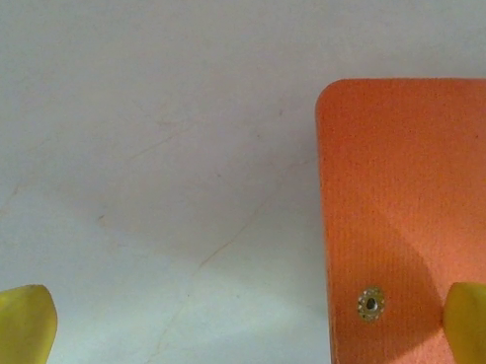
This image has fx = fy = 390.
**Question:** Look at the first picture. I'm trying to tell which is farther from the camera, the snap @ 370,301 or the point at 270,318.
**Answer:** The point at 270,318

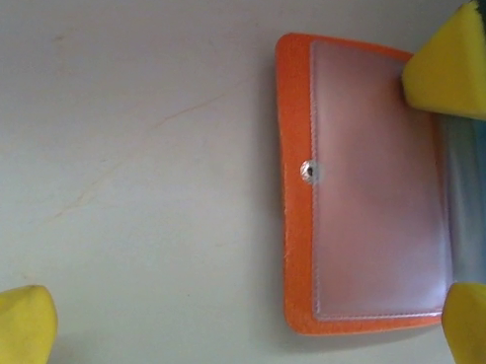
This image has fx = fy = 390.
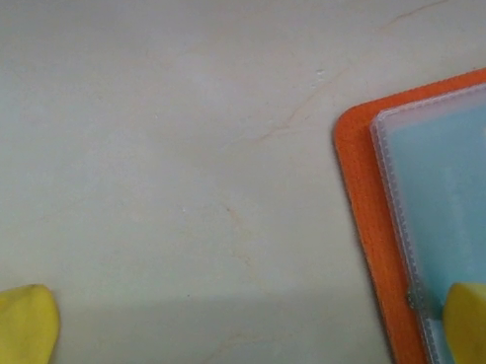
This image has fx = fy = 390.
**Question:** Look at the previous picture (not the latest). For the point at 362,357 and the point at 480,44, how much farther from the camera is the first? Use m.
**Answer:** 0.032 meters

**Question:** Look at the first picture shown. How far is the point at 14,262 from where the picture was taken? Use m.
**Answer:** 0.170 meters

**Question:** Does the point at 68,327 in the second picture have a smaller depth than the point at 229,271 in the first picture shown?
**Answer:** Yep

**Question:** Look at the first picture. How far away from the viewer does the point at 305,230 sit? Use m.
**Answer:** 0.137 meters

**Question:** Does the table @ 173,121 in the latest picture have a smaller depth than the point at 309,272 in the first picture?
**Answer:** Yep

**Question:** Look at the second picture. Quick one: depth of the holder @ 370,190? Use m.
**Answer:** 0.136 meters

